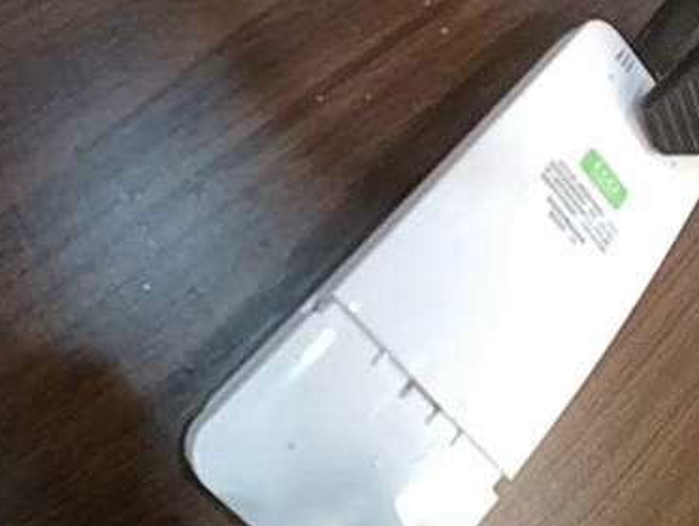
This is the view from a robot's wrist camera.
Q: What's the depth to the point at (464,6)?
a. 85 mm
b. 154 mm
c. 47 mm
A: b
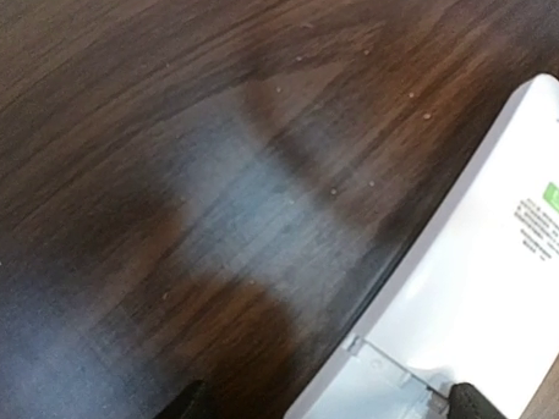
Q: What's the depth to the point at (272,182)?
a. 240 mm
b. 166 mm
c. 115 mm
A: c
